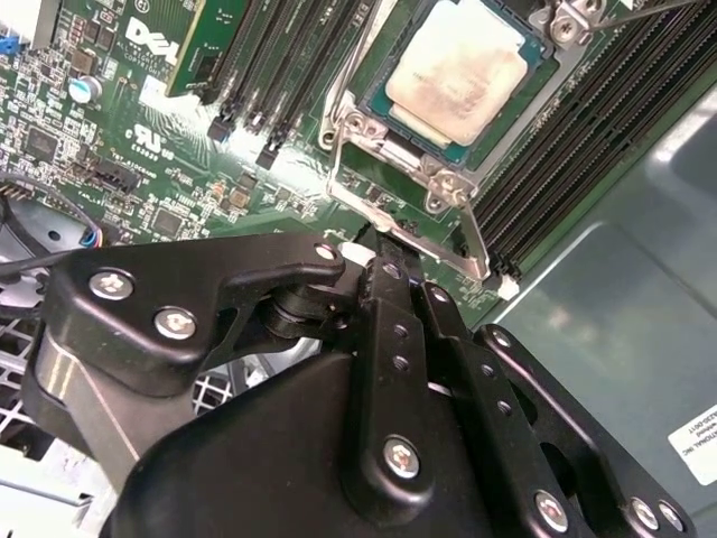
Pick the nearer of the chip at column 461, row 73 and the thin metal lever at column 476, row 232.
the chip

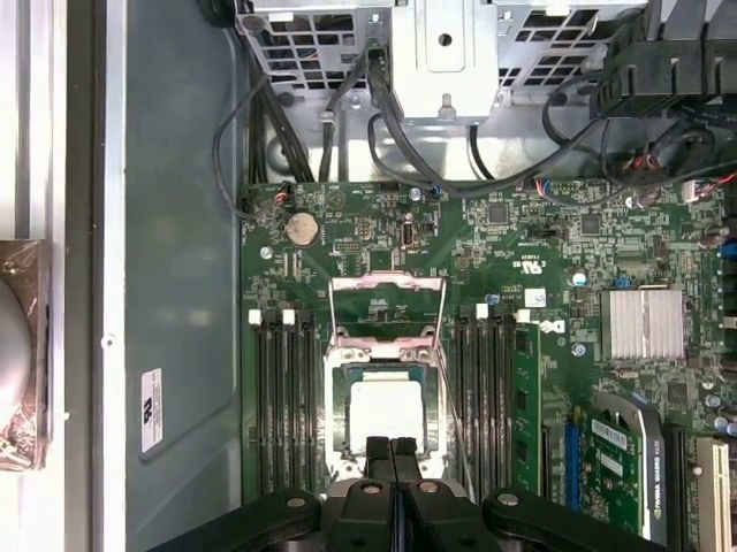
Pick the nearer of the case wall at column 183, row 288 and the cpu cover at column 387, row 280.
the case wall

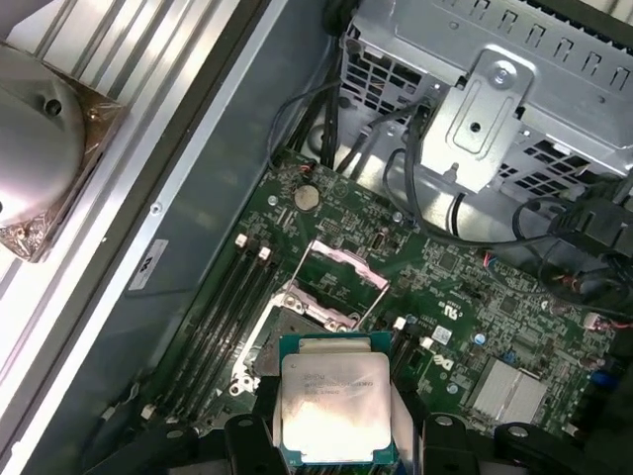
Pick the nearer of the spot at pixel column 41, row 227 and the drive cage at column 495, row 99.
the drive cage at column 495, row 99

